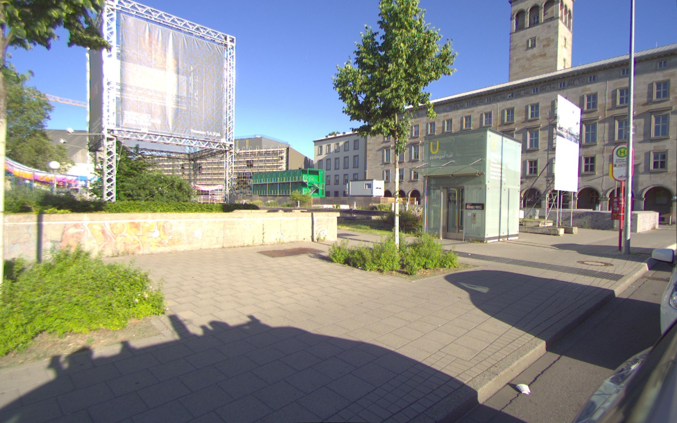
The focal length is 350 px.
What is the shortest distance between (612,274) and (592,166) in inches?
1980

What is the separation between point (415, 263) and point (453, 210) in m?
8.70

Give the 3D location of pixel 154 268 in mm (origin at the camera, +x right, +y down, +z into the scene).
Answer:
(-3344, 1094, 6544)

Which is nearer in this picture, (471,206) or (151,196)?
(471,206)

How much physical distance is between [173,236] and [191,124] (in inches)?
323

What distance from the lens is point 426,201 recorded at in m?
15.0

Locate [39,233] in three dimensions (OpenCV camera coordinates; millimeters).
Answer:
(-5820, 496, 6912)

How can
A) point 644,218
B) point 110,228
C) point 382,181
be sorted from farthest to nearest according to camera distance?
point 382,181 > point 644,218 > point 110,228

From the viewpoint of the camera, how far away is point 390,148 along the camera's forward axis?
7342cm

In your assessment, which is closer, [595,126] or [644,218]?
[644,218]

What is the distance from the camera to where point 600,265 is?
8441mm

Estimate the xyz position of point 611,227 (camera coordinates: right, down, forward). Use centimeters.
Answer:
(1883, 133, 2378)

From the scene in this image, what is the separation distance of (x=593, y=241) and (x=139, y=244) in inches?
656

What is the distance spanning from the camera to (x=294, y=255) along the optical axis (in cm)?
851

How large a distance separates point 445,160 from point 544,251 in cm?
527

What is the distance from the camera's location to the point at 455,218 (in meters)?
15.4

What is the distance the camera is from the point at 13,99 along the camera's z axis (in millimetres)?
3853

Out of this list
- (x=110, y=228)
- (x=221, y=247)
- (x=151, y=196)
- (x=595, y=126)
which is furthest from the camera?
(x=595, y=126)

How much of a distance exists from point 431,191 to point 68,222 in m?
12.5

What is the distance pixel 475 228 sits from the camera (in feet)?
44.7

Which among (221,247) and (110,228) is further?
(221,247)

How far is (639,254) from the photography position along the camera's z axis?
1017 centimetres

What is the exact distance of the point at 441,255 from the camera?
805 cm
